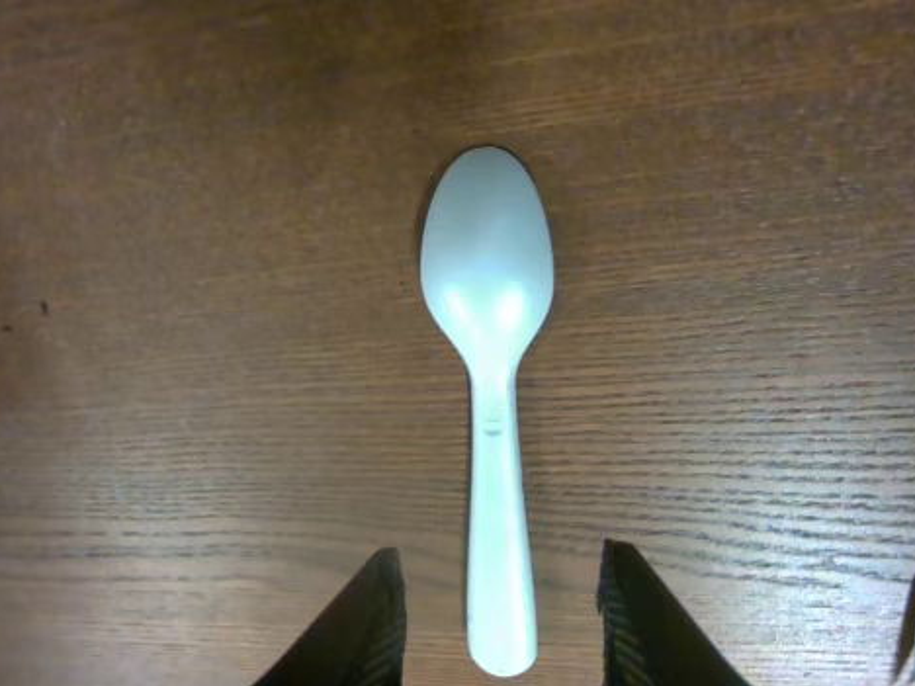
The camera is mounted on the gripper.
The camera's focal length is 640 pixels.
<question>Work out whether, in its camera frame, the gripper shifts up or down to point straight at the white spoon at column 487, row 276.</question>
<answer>For the fingers to point right at the white spoon at column 487, row 276, the wrist-cam view says move up.</answer>
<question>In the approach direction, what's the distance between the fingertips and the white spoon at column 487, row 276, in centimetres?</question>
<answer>In the gripper's forward direction, the gap from the tips to the white spoon at column 487, row 276 measures 7.4cm.</answer>
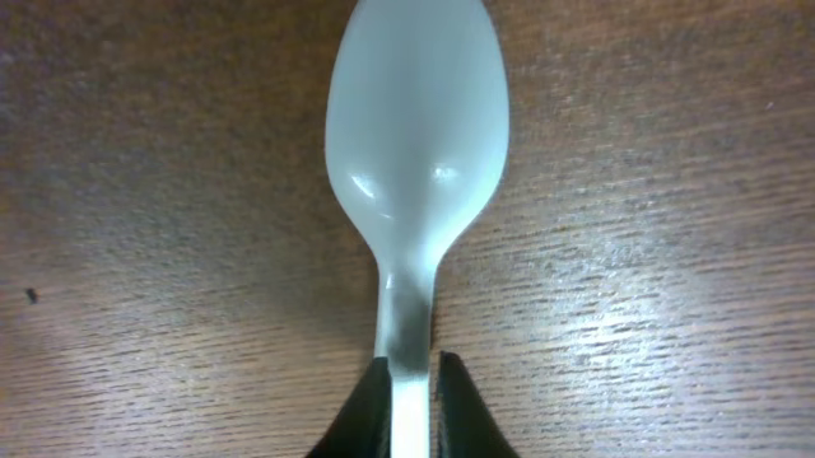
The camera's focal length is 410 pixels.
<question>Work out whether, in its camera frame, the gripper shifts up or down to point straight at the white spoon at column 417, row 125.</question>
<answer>For the fingers to point right at the white spoon at column 417, row 125, the wrist-cam view says move up.</answer>
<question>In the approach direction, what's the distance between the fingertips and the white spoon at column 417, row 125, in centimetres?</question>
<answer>In the gripper's forward direction, the gap from the tips to the white spoon at column 417, row 125 measures 0.8cm.</answer>
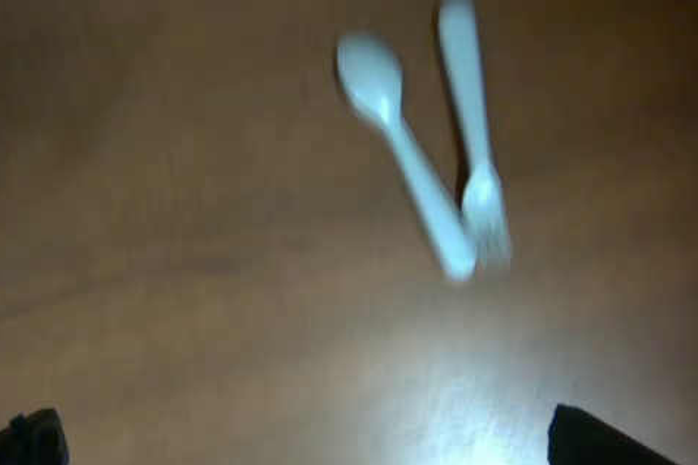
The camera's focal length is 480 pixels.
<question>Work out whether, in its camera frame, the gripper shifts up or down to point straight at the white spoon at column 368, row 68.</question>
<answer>For the fingers to point right at the white spoon at column 368, row 68, the wrist-cam view says move up.</answer>
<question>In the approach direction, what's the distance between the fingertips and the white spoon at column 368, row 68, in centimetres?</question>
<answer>In the gripper's forward direction, the gap from the tips to the white spoon at column 368, row 68 measures 23.5cm.</answer>
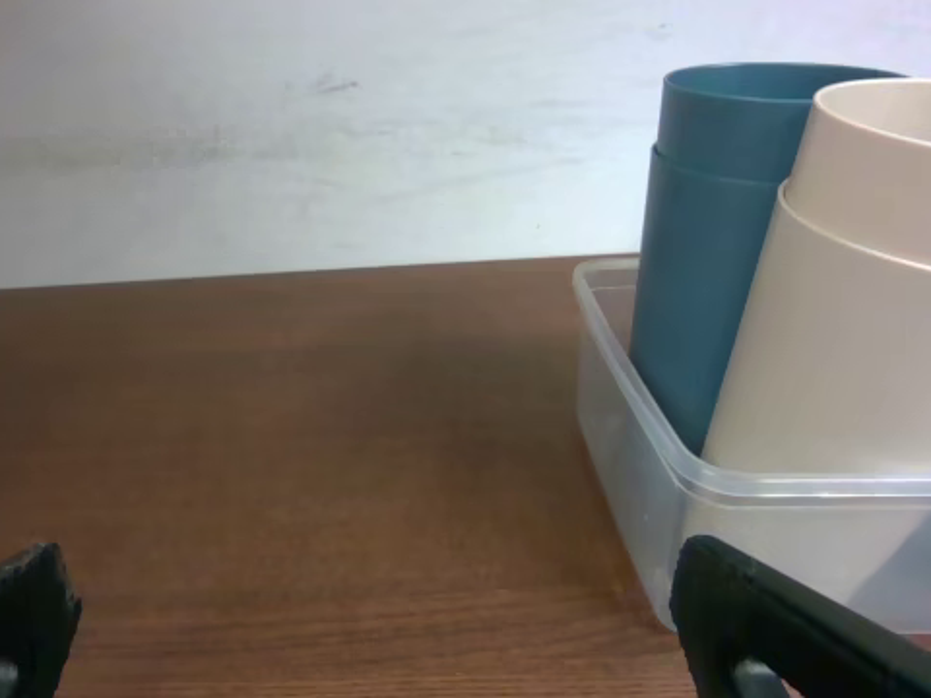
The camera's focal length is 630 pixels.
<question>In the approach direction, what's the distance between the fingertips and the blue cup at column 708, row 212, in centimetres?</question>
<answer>In the gripper's forward direction, the gap from the tips to the blue cup at column 708, row 212 measures 18.6cm.</answer>
